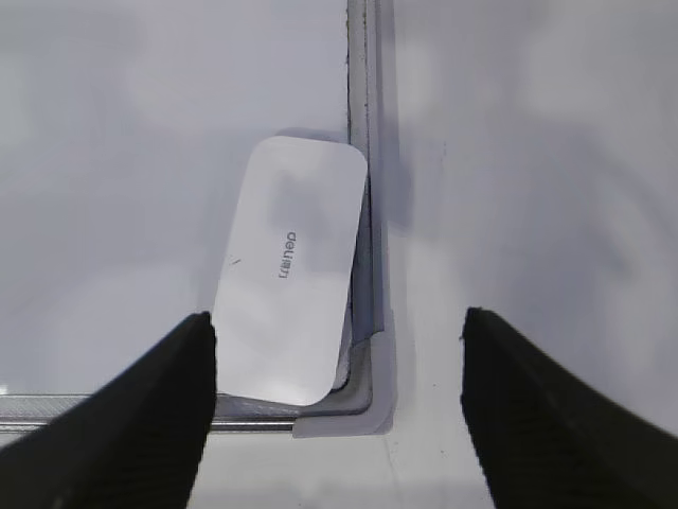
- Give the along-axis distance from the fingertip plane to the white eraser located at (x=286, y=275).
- Approximately 11.2 cm.
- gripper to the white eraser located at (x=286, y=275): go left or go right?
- Confirmed: left.
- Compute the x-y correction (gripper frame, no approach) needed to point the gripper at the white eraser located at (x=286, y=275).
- Shift 2.1 cm left and 4.3 cm down.
